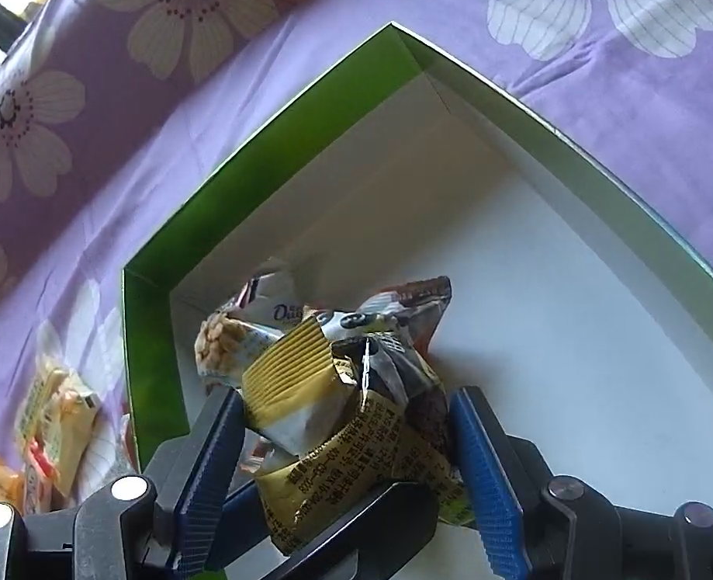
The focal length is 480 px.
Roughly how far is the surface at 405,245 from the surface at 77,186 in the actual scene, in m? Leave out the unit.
0.506

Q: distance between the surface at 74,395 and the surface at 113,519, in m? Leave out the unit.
0.322

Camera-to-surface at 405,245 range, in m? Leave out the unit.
0.240

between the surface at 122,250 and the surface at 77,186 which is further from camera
surface at 77,186

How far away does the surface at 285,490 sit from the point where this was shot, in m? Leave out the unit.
0.100

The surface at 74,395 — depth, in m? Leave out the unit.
0.329

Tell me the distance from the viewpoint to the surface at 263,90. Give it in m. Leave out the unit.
0.373

